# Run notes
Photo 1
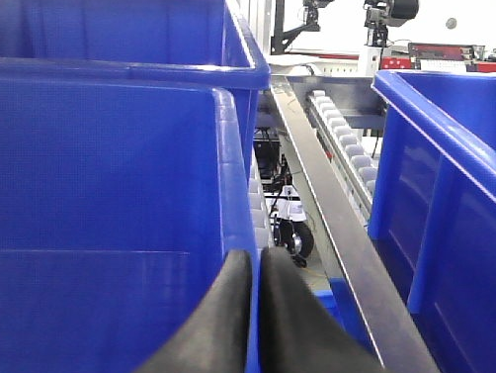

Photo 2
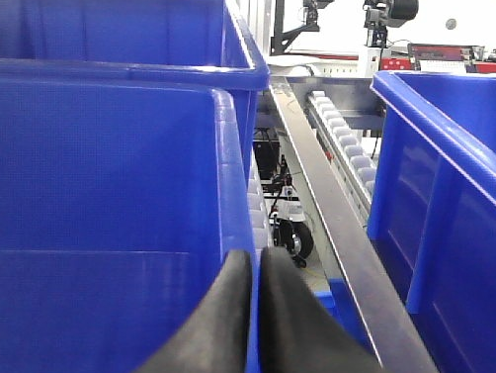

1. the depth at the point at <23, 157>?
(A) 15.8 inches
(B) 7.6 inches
A
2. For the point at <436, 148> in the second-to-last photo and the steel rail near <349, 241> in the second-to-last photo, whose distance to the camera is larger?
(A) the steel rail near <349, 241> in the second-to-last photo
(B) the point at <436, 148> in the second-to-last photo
A
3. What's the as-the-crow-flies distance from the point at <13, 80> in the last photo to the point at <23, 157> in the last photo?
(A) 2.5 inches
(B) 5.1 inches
A
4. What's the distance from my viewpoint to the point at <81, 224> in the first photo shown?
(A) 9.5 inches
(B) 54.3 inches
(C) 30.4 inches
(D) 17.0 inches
D
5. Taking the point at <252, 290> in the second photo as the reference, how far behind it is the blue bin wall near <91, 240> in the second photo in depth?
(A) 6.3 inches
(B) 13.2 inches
B
